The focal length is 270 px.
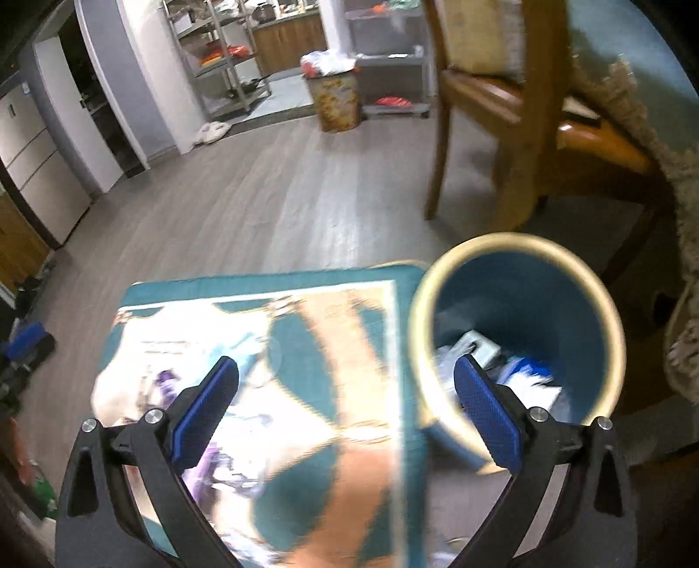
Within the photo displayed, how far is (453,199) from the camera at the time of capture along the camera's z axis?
28.31 inches

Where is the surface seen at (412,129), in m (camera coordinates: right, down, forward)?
(0.286, -0.687, 1.015)

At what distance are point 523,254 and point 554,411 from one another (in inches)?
8.68

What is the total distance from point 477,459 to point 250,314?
294 mm

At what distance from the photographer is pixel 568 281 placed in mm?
256

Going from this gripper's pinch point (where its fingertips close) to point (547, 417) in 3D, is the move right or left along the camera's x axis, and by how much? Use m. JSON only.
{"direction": "right", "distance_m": 0.060}

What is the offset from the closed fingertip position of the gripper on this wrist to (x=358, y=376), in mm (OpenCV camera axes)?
(10, 53, 126)

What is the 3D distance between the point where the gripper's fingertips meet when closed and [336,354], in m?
0.148

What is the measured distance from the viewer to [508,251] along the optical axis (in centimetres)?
28.6

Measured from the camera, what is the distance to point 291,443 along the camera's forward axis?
22.7 cm

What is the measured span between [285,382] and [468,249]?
0.816ft

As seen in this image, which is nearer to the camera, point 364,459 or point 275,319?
point 364,459

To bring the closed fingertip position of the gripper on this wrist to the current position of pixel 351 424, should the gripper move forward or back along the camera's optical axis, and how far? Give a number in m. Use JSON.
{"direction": "forward", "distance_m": 0.101}

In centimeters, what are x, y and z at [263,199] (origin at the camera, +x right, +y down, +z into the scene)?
(-28.8, -29.4, 86.1)

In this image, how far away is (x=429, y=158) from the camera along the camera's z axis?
2.811 feet

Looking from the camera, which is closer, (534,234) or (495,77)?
(495,77)

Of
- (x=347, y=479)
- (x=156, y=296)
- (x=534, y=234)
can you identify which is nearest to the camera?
(x=347, y=479)

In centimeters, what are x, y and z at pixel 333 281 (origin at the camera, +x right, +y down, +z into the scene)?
(-1.6, -0.5, 32.2)

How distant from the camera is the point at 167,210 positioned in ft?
3.260

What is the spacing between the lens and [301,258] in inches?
26.54

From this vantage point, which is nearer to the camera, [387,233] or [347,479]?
[347,479]

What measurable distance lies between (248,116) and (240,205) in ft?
3.983

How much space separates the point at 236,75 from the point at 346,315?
1950 millimetres

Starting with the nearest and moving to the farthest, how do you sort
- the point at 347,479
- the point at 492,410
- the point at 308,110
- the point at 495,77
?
1. the point at 492,410
2. the point at 347,479
3. the point at 495,77
4. the point at 308,110

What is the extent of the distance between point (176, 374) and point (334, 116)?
1142mm

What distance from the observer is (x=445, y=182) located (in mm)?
767

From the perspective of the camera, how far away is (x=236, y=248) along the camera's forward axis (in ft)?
2.431
